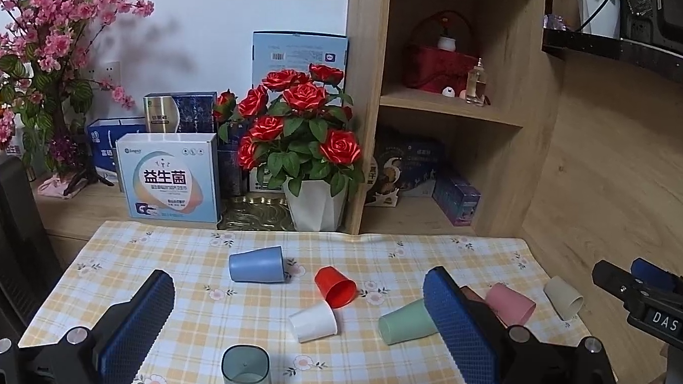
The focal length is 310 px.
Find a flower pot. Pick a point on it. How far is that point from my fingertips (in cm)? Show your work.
Where the fingertips would meet: pixel (296, 262), depth ≈ 13.1 cm
Flower pot: pixel (314, 211), depth ≈ 72.8 cm
Ahead = object depth - fingertip depth = 72.8 - 13.1 = 59.7 cm
Right of the fingertips ≈ 4.2 cm
Down from the fingertips ≈ 3.6 cm
Total distance = sqrt(ahead^2 + right^2 + down^2) = sqrt(59.7^2 + 4.2^2 + 3.6^2) = 60.0 cm
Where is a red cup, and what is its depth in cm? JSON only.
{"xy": [339, 291], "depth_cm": 56.9}
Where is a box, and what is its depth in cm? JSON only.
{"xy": [169, 175], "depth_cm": 76.3}
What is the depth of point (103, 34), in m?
0.844
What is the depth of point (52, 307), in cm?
44.2
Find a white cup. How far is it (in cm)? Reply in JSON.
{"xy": [314, 322], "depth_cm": 45.8}
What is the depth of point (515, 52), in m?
0.616
